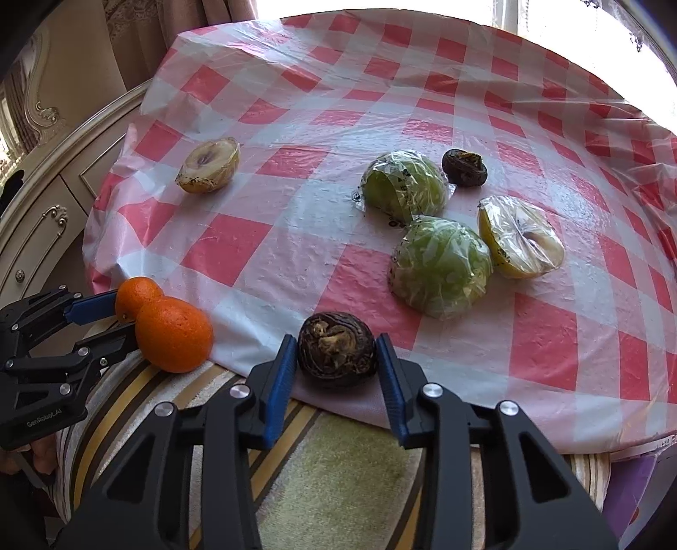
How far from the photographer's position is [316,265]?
0.531 feet

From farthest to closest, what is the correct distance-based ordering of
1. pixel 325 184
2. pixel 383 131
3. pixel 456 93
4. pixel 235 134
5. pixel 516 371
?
pixel 456 93
pixel 235 134
pixel 383 131
pixel 325 184
pixel 516 371

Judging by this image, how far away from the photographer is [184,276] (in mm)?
166

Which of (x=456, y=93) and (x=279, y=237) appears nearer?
(x=279, y=237)

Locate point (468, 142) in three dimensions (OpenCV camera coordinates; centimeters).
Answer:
(14.9, -15.4, 24.0)

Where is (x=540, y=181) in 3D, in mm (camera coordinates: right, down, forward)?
(217, -104, 202)

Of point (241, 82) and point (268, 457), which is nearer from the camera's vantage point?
point (268, 457)

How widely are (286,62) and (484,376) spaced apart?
0.495 m

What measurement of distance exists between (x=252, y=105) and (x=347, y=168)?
0.764ft

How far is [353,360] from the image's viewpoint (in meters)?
0.108

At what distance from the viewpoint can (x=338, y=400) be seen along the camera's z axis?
115 mm

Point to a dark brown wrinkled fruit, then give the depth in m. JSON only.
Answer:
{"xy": [337, 354], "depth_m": 0.108}

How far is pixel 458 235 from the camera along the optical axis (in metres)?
0.122

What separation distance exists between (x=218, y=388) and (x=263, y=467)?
0.160 feet

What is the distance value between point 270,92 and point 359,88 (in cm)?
15.1

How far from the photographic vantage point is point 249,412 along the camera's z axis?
72 millimetres

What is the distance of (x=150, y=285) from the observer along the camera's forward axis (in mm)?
138

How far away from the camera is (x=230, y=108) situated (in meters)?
0.301
